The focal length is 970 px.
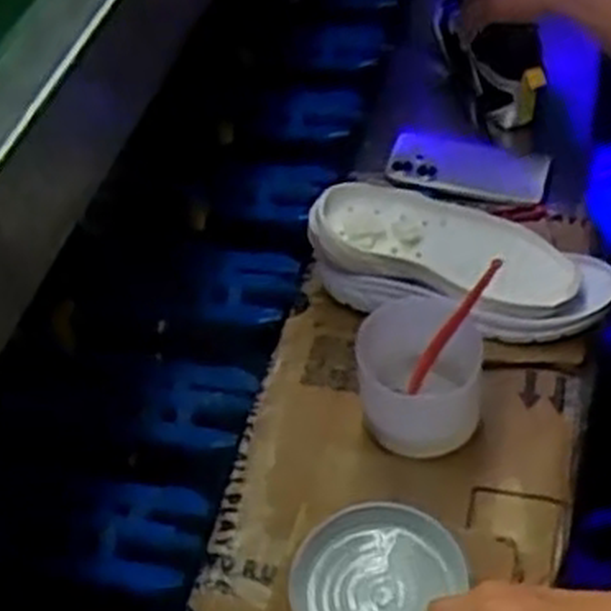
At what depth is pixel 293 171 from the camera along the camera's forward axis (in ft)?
3.589

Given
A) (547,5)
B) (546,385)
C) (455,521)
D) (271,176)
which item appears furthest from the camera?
(271,176)

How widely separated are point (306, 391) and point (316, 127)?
422 millimetres

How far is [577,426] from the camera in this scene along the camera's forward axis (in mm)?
775

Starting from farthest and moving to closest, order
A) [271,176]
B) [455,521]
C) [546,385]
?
[271,176] → [546,385] → [455,521]

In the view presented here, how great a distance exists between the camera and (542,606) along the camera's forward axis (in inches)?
16.01

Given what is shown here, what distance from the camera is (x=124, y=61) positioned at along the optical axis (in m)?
0.559

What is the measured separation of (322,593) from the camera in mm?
628

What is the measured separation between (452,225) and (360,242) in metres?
0.084

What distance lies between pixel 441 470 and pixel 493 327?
13.2 centimetres

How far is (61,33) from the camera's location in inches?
20.07

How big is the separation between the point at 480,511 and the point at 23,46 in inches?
17.93

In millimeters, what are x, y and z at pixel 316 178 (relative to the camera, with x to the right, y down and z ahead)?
(12, -144, 1093)

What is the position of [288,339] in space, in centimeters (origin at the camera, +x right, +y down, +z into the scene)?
(-1.5, 3.0, 86.9)

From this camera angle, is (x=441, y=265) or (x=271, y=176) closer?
(x=441, y=265)

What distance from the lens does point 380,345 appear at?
78.5 cm

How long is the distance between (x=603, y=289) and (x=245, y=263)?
371 mm

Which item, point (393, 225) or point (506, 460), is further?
point (393, 225)

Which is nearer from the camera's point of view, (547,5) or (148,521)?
(148,521)

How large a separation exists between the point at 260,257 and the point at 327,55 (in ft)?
1.105

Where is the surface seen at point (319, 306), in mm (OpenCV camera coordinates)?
(13, 1, 875)

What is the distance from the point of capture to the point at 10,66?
493 mm

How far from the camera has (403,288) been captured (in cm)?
83.5
